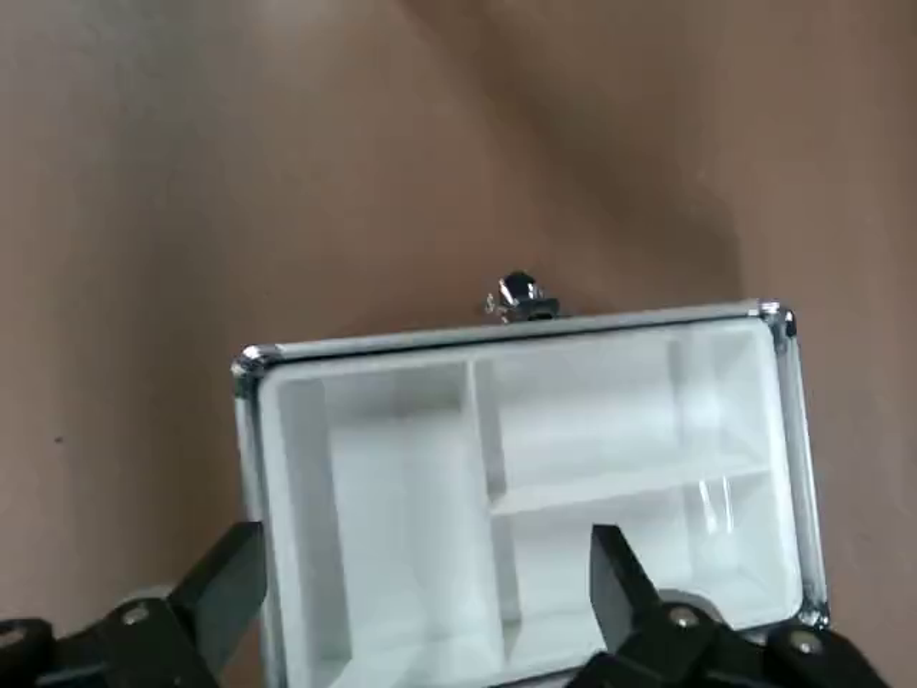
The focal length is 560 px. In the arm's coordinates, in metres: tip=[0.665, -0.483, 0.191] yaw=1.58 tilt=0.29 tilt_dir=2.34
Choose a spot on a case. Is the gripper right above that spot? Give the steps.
Case: pixel (431, 473)
Going straight down, the gripper lands at: (399, 475)
Offset right in the image ~ 0.015 m
Offset up in the image ~ 0.001 m
Image right, in the arm's axes = (cos(yaw), sin(yaw)) = (cos(1.58), sin(1.58)) = (-0.009, 1.000)
Image up, in the arm's axes = (-sin(yaw), cos(yaw)) = (-1.000, -0.009)
Move = offset right * image right + offset up * image up = 0.015 * (-0.009, 1.000) + 0.001 * (-1.000, -0.009) = (-0.001, 0.015) m
New position = tip + move = (0.665, -0.483) + (-0.001, 0.015) = (0.664, -0.468) m
Distance to move = sqrt((-0.001)**2 + 0.015**2) = 0.015 m
Lined up (within 0.02 m)? 0.015 < 0.02, so yes
